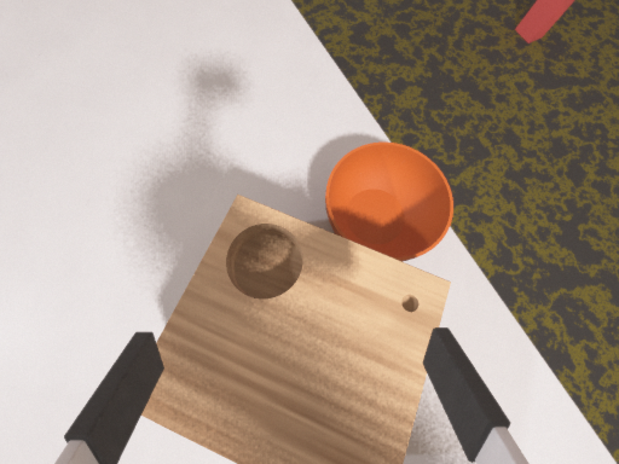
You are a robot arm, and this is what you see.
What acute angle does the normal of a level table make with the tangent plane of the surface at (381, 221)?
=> 90°
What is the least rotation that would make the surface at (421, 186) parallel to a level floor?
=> 65°
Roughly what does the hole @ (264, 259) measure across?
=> 4.9 cm
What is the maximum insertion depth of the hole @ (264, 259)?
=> 2.5 cm
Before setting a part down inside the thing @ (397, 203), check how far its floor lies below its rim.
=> 4.5 cm
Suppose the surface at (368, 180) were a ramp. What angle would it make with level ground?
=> 45°
